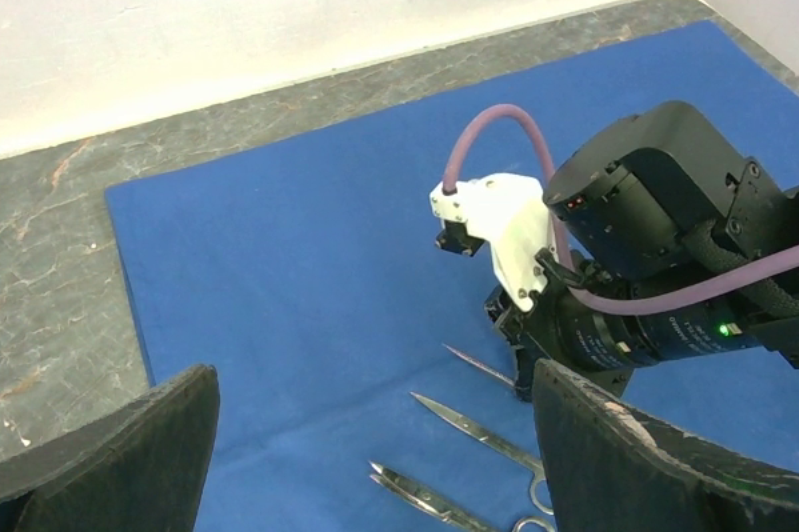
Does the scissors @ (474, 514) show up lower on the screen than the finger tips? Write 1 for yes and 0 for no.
1
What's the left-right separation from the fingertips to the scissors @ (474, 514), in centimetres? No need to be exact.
right by 7 cm
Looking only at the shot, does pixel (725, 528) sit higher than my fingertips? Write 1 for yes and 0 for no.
0
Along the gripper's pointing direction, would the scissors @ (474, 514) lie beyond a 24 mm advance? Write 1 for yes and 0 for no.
1
